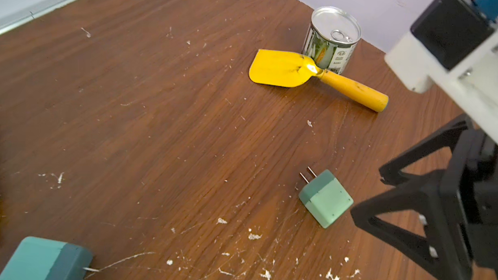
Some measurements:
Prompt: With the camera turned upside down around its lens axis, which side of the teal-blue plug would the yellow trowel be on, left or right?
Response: left

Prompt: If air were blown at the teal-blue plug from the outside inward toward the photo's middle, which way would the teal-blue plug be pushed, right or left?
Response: right

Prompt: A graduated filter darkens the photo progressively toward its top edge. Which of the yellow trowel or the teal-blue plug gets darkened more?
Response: the yellow trowel

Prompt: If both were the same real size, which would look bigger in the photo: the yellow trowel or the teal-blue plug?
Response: the teal-blue plug

